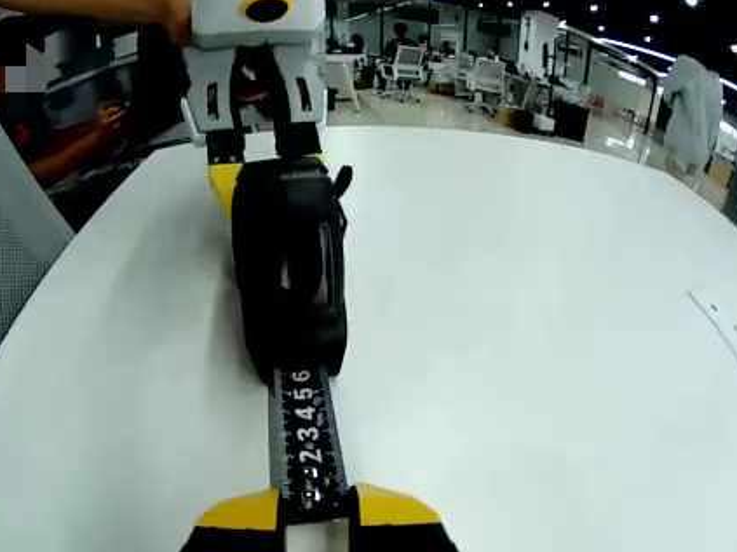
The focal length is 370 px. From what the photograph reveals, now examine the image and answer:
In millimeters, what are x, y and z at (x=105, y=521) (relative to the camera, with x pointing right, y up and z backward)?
(-105, -98, -95)

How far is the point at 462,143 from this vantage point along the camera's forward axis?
0.526 meters

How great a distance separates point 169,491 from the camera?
11.4 cm

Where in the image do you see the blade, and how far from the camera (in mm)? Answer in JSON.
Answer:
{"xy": [307, 446], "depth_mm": 122}

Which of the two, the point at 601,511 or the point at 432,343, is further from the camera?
the point at 432,343

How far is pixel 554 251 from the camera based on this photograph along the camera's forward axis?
0.287m

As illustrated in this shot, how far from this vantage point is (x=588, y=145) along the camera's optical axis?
3.768 m

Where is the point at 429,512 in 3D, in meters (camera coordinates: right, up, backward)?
(0.018, -0.062, -0.083)

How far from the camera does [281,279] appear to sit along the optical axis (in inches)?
5.98

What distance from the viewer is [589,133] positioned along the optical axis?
4.142 meters

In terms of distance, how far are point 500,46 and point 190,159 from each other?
20.140 feet

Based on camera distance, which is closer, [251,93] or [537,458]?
[537,458]

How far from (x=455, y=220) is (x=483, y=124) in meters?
4.090

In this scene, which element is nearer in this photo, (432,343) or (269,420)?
(269,420)

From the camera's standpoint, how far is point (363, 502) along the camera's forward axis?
0.087 meters

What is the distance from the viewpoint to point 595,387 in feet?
0.571

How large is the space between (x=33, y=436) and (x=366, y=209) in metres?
0.295

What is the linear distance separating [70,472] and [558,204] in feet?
1.544
